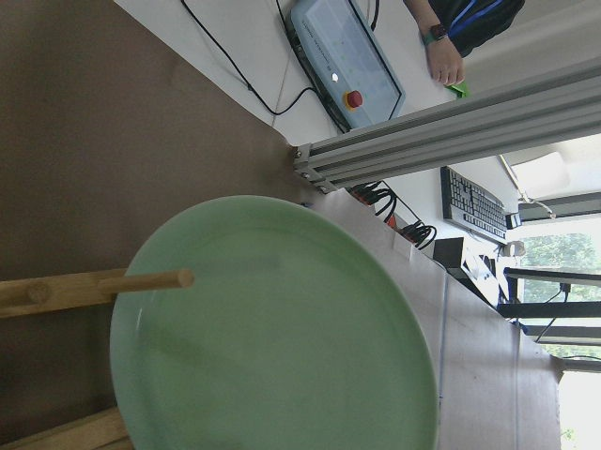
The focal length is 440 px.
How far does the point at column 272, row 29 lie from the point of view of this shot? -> 70.3 cm.
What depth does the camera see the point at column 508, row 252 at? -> 144.8 cm.
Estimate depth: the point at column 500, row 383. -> 96.4 cm.
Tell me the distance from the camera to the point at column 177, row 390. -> 29.0 cm.
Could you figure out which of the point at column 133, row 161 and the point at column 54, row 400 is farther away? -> The point at column 133, row 161.
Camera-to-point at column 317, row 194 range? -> 54.8 cm.
